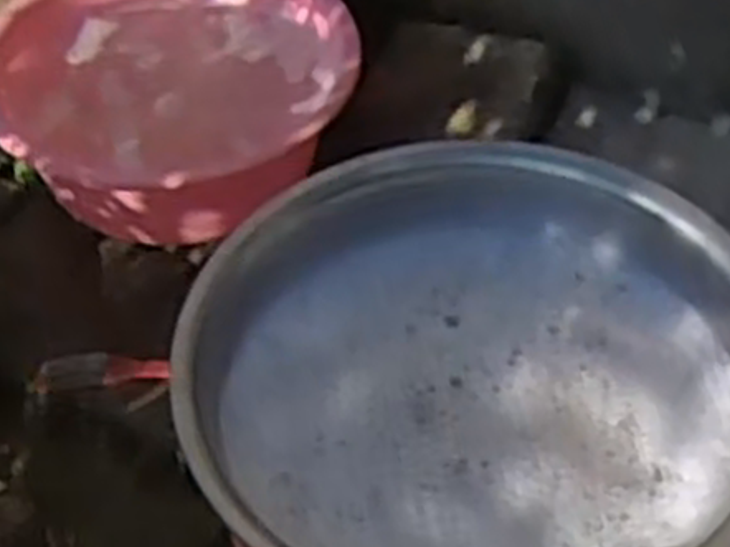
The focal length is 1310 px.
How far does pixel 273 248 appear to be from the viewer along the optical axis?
85.0cm

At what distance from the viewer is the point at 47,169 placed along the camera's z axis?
142.8cm

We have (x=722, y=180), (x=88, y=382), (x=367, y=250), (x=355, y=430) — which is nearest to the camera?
(x=355, y=430)

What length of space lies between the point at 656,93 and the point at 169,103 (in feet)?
1.944

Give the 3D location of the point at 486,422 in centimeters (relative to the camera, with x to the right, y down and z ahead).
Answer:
(7.4, 9.1, 79.8)

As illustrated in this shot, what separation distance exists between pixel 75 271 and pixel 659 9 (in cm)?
74.7

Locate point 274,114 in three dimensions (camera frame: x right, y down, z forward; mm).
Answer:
(-106, -187, 1546)

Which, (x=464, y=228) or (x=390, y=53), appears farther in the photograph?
(x=390, y=53)

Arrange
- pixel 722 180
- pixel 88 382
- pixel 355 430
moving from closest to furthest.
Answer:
pixel 355 430 → pixel 88 382 → pixel 722 180

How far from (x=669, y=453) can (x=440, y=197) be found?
0.234 m

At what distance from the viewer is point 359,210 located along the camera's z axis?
2.897 ft

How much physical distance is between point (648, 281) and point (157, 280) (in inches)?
31.24

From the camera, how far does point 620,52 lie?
1581 millimetres

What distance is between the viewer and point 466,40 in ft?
5.514

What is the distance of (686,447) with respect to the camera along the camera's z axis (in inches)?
30.75

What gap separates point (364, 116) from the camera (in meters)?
1.586

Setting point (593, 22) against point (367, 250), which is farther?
point (593, 22)

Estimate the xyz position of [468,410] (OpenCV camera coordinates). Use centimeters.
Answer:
(6.3, 8.4, 80.5)

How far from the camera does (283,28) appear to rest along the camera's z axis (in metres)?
1.630

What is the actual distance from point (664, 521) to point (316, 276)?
27.1 cm

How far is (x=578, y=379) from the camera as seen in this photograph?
81.7 centimetres

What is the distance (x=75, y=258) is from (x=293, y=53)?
36.1 cm
